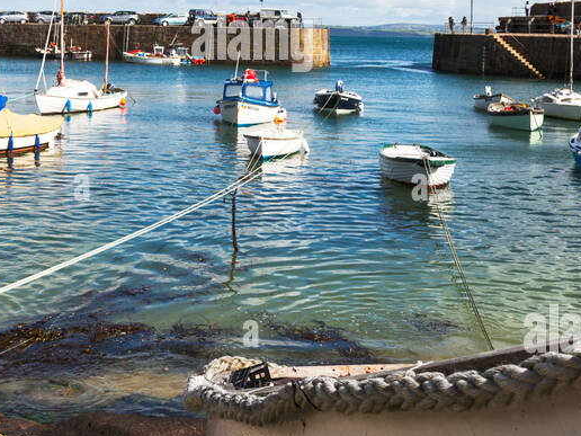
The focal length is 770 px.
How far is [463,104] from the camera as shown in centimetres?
5874

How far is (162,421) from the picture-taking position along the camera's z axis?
9.44 meters

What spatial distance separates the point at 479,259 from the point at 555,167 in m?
14.5

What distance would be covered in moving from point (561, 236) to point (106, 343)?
12.3 meters

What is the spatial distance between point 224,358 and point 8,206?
16.5 metres

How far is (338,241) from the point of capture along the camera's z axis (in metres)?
18.7

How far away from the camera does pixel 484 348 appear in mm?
12565

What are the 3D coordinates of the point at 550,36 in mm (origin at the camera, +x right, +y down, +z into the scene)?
(26146, -18415, 76703)

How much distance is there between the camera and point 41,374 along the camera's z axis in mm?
11145

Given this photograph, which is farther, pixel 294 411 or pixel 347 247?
pixel 347 247

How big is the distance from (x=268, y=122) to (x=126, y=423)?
96.7 ft

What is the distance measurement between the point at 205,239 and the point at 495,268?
6.63 m

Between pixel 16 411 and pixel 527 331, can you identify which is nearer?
pixel 16 411

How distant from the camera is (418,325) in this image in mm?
13490

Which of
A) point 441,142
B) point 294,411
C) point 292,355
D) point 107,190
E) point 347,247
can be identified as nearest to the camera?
point 294,411

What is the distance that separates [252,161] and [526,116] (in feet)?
72.3

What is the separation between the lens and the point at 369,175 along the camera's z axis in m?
28.0

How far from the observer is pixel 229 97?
42.3 metres

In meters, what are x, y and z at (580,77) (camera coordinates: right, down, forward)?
(28.42, -14.01, 75.45)

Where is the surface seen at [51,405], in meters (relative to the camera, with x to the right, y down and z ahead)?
(-3.09, 2.35, 10.19)

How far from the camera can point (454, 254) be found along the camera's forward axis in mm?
17587

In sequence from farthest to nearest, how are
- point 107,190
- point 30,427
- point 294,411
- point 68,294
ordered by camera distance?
point 107,190, point 68,294, point 30,427, point 294,411

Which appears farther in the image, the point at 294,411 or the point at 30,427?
the point at 30,427
